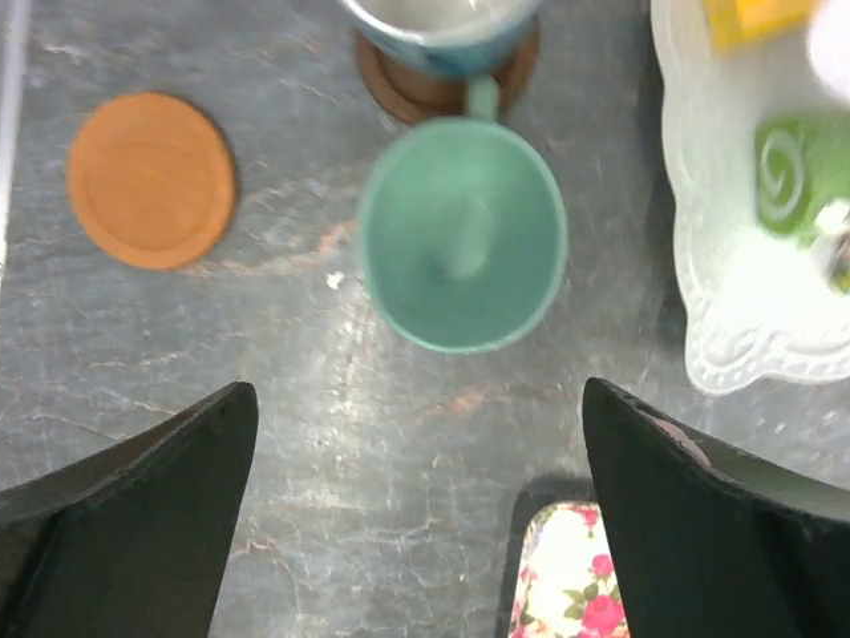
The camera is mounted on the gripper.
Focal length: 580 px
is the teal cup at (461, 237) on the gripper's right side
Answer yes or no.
yes
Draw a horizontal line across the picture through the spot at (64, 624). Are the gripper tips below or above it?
above
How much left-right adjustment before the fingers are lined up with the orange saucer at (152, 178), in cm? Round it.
14 centimeters left
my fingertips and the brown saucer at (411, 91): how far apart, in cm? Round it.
19 centimeters
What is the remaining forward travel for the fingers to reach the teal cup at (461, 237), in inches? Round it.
6 inches
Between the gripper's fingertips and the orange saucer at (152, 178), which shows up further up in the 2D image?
the orange saucer at (152, 178)
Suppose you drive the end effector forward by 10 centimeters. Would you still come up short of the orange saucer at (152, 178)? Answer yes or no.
yes
